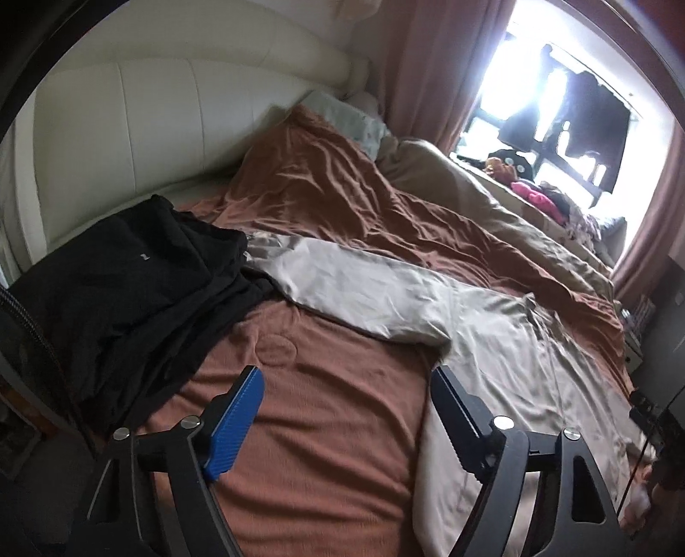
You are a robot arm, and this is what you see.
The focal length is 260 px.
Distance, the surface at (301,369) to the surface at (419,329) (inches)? approximately 7.6 in
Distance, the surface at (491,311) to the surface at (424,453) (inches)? approximately 16.9 in
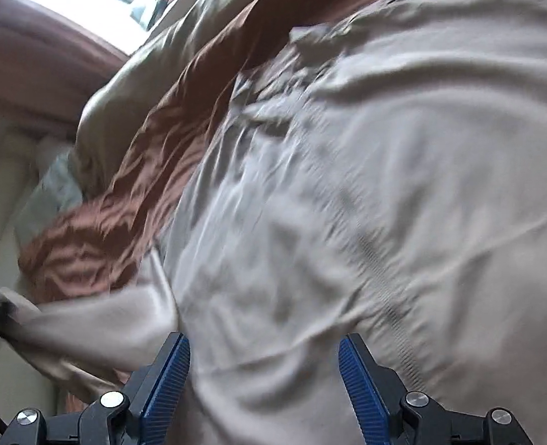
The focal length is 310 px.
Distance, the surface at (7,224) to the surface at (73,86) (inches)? approximately 25.5 in
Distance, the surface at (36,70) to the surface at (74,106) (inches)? approximately 10.6 in
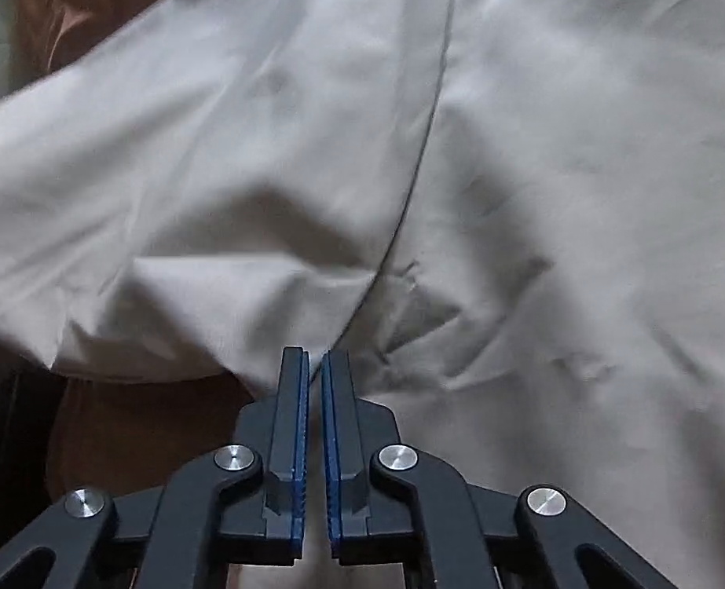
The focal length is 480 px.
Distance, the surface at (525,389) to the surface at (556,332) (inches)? approximately 0.7 in
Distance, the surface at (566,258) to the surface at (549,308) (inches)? approximately 0.6 in
